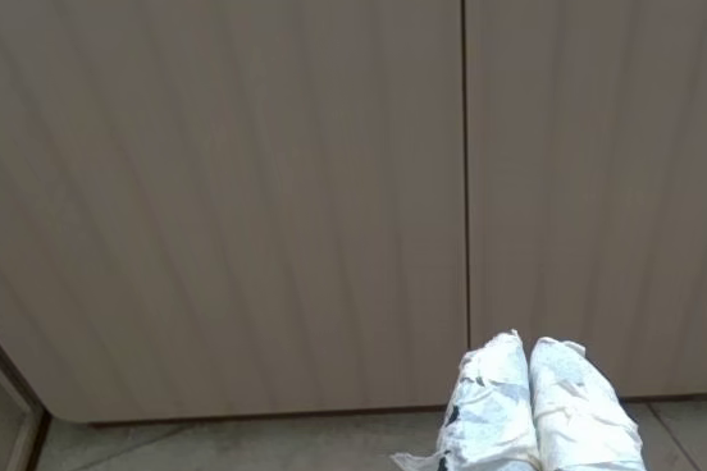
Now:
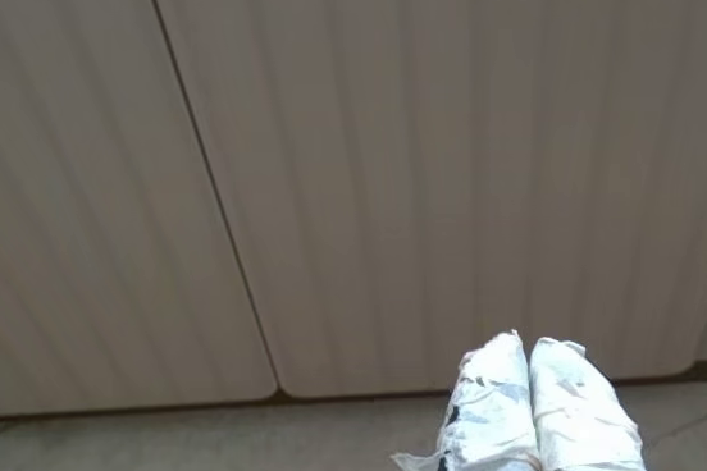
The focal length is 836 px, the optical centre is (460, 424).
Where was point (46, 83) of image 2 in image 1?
[332, 85]
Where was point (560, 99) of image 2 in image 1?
out of view
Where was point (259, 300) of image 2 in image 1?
[475, 305]
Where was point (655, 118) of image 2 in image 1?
out of view
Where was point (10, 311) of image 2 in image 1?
[226, 313]
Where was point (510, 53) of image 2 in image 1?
out of view
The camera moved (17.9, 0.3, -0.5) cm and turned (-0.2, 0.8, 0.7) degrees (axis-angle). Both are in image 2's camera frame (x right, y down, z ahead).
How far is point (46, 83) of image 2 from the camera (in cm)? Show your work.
In image 1: (332, 85)
Lens distortion: small
Without the rotation = (332, 85) rotated by (0.2, -0.8, -0.7) degrees = (316, 82)
Disparity in x = 316 - 46 = 270 px
Pixels from centre = 316 - 460 = -144 px
Depth = (focal length * move right - pixels from centre * move ahead) / disparity = (836 * 17.9 - (-144) * (-0.5)) / 270 = (14964.4 - 72) / 270 = 14892.4 / 270 = 55.2 cm
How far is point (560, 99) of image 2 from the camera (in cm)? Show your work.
In image 1: out of view, so can't triangulate
Estimated depth ~ 58.3 cm
